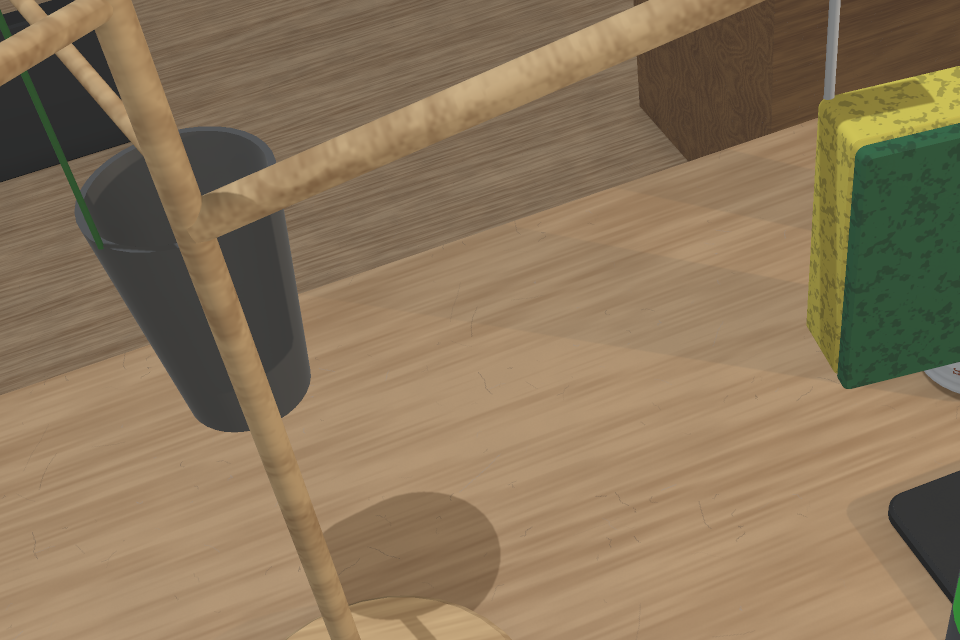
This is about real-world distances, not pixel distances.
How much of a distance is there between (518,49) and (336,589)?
195.6 cm

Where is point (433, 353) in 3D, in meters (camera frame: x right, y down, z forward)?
(-0.026, 0.019, 0.714)

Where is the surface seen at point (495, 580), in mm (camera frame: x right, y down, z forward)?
(7, 122, 598)

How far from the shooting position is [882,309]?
37.6 cm

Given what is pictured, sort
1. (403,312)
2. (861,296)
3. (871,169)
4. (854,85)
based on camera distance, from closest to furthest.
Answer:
1. (871,169)
2. (861,296)
3. (403,312)
4. (854,85)

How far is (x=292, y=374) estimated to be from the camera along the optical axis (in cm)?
51.5

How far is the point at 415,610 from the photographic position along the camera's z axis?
57.5 centimetres

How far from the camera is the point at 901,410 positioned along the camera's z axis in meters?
0.639

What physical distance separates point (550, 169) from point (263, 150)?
1.589 metres

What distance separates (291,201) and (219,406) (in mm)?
187

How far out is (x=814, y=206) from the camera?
383mm

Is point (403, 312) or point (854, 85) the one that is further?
point (854, 85)

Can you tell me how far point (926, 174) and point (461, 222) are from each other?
164.2 centimetres

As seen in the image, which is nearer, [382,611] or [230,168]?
[230,168]

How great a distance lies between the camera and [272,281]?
477 mm

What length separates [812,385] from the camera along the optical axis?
0.659 meters

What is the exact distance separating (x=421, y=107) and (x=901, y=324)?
160mm

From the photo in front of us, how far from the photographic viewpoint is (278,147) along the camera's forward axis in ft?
7.197

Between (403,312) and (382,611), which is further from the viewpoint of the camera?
(403,312)

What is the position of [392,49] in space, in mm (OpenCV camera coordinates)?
(-164, -506, 2379)

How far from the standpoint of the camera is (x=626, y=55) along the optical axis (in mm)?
330

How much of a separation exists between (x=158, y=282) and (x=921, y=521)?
0.356m

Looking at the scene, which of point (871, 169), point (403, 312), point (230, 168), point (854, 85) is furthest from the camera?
point (854, 85)
